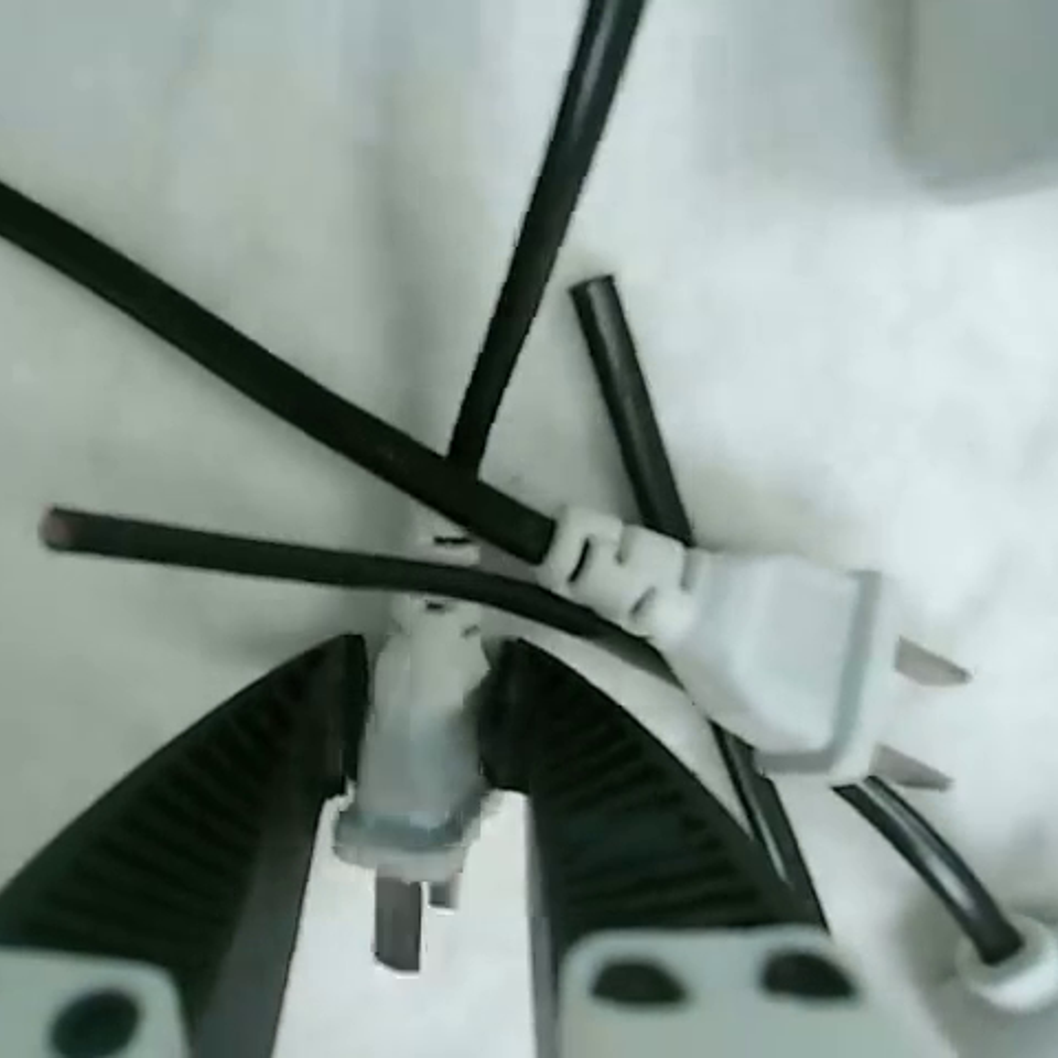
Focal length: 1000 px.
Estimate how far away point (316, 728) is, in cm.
11.3
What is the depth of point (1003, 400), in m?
0.112
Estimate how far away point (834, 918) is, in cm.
14.0
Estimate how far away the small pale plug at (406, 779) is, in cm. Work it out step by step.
Physical size: about 1.5 cm
Opposite edges: (358, 768), (487, 799)
Size in pixels = sqrt((487 - 358)^2 + (799 - 768)^2) = 133 px
Depth = focal length * physical size / size in pixels = 1000 * 1.5 / 133 = 11.3 cm
